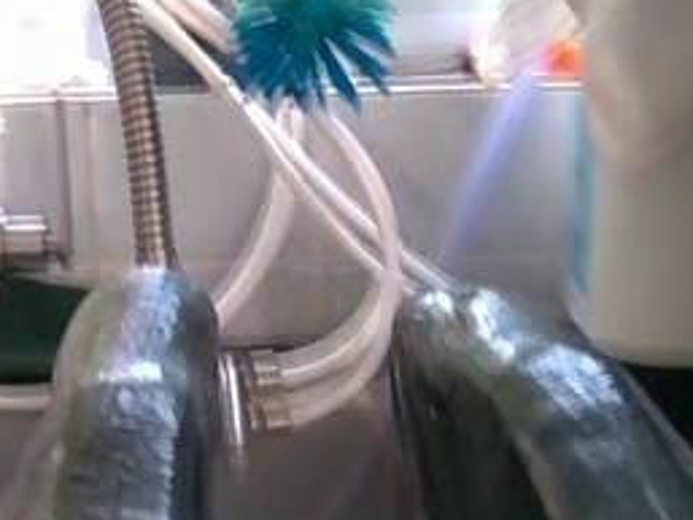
The point at (543,510) has a depth from the camera of 6.7 cm.
Between the point at (1,211) and the point at (333,79), the one that lies farther from the camera is the point at (1,211).
Relative to the camera, the point at (235,1) sits at a depth of 36.7 cm.
The point at (475,179) has a depth from the camera of 49.6 cm.
The point at (268,79) sits 37.5 cm from the camera.
Looking through the camera, the point at (49,160) is about 50.5 cm away.
